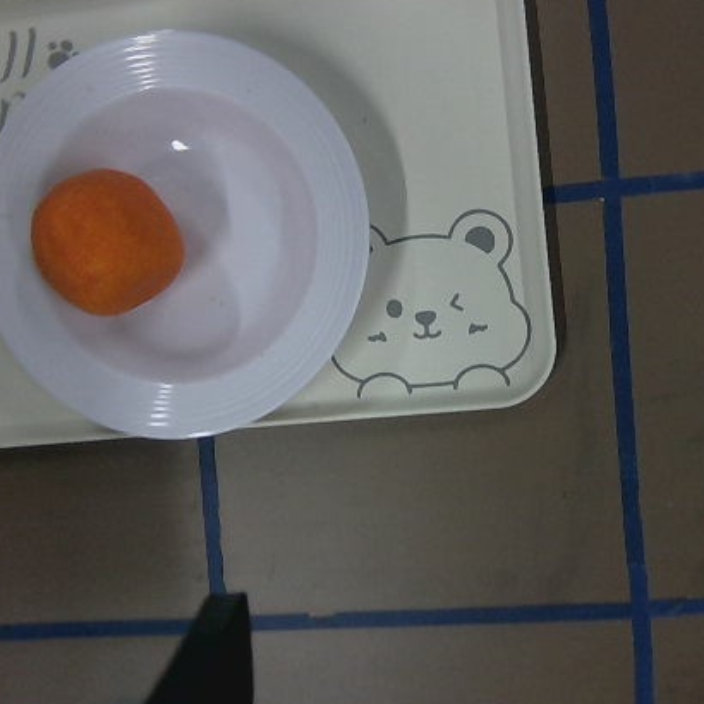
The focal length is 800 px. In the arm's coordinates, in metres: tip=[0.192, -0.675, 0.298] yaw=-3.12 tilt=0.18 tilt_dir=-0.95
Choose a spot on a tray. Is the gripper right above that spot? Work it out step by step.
Tray: pixel (400, 26)
Going straight down, the gripper lands at: (506, 437)
Offset right in the picture: about -0.053 m
Offset up in the picture: about 0.232 m
Picture right, in the arm's axes = (cos(yaw), sin(yaw)) = (cos(-3.12), sin(-3.12)) = (-1.000, -0.022)
Picture up, in the arm's axes = (-sin(yaw), cos(yaw)) = (0.022, -1.000)
Move = offset right * picture right + offset up * picture up = -0.053 * (-1.000, -0.022) + 0.232 * (0.022, -1.000) = (0.058, -0.231) m
Target = tip + move = (0.192, -0.675) + (0.058, -0.231) = (0.250, -0.906) m
Length of the move = sqrt(0.058^2 + (-0.231)^2) = 0.238 m
Lined up (within 0.02 m)? 0.238 >= 0.02, so no
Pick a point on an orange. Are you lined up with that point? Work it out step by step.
Orange: pixel (107, 239)
Going straight down, the gripper lands at: (506, 437)
Offset right in the picture: about -0.196 m
Offset up in the picture: about 0.110 m
Picture right, in the arm's axes = (cos(yaw), sin(yaw)) = (cos(-3.12), sin(-3.12)) = (-1.000, -0.022)
Picture up, in the arm's axes = (-sin(yaw), cos(yaw)) = (0.022, -1.000)
Move = offset right * picture right + offset up * picture up = -0.196 * (-1.000, -0.022) + 0.110 * (0.022, -1.000) = (0.198, -0.106) m
Target = tip + move = (0.192, -0.675) + (0.198, -0.106) = (0.390, -0.781) m
Length of the move = sqrt(0.198^2 + (-0.106)^2) = 0.225 m
Lined up (within 0.02 m)? 0.225 >= 0.02, so no
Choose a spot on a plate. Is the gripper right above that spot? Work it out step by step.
Plate: pixel (194, 112)
Going straight down, the gripper lands at: (506, 437)
Offset right in the picture: about -0.171 m
Offset up in the picture: about 0.189 m
Picture right, in the arm's axes = (cos(yaw), sin(yaw)) = (cos(-3.12), sin(-3.12)) = (-1.000, -0.022)
Picture up, in the arm's axes = (-sin(yaw), cos(yaw)) = (0.022, -1.000)
Move = offset right * picture right + offset up * picture up = -0.171 * (-1.000, -0.022) + 0.189 * (0.022, -1.000) = (0.175, -0.185) m
Target = tip + move = (0.192, -0.675) + (0.175, -0.185) = (0.367, -0.860) m
Length of the move = sqrt(0.175^2 + (-0.185)^2) = 0.255 m
Lined up (within 0.02 m)? 0.255 >= 0.02, so no
